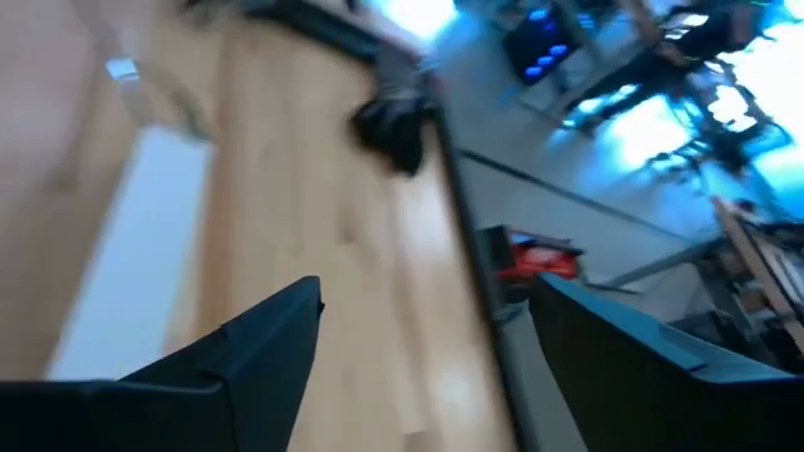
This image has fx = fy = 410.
Left or right: which way must the jaws travel to line up with the dark glove at (392, 126)? Tell me briefly.
Left.

How far should I advance the hand so its fingertips are level with the dark glove at (392, 126)? Tell me briefly.
About 41.8 centimetres along the axis.

